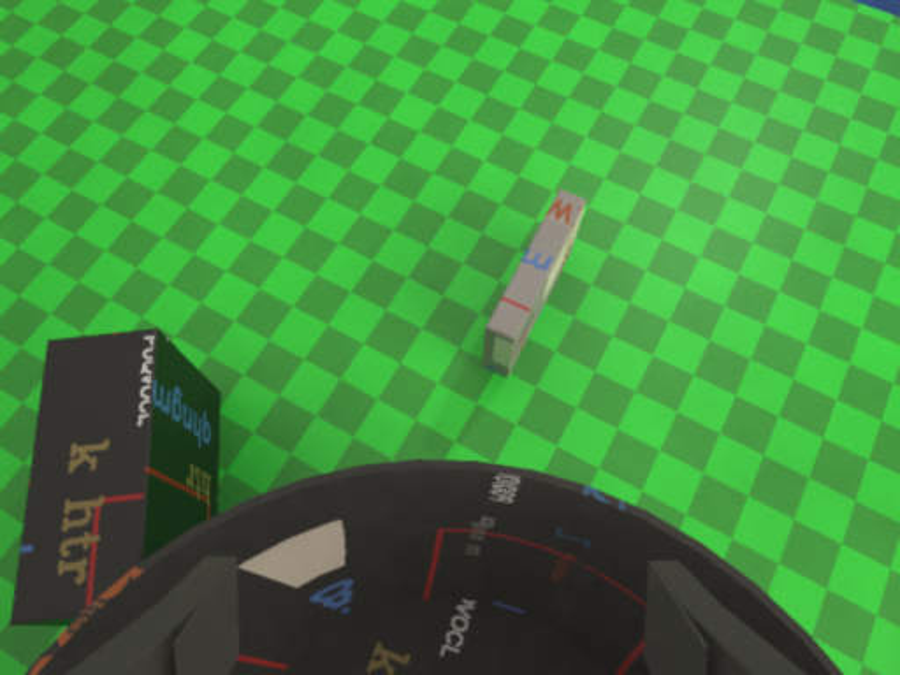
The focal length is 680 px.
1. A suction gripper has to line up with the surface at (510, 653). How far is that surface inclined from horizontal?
0°
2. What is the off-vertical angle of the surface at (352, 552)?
16°
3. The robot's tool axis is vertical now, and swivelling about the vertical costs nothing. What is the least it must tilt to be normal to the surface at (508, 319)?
0°
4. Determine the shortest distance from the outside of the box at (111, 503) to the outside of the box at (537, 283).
11.5 centimeters
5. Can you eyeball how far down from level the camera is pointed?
67°
